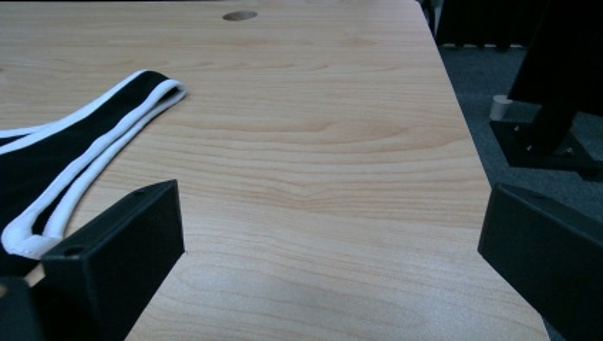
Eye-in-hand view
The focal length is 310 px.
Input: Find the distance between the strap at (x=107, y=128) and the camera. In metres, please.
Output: around 0.221 m
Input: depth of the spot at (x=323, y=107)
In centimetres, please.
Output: around 24.1 cm
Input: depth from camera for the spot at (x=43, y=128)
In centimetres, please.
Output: around 22.4 cm
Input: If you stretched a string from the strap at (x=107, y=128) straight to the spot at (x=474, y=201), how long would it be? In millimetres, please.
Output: around 243 mm
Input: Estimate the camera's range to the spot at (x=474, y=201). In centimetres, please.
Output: around 16.3 cm
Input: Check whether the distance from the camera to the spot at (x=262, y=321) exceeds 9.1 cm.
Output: yes
